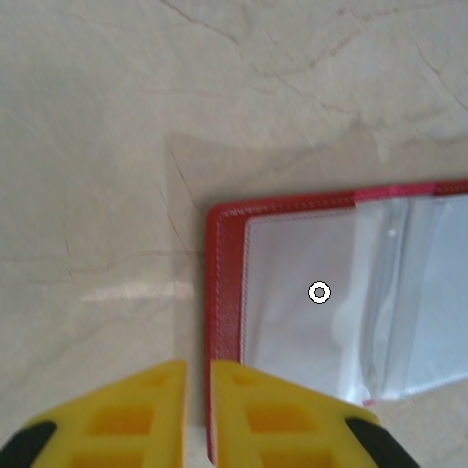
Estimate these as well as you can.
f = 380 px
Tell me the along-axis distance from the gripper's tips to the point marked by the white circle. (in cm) 5.2cm
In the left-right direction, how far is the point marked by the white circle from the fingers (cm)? 4.6cm right
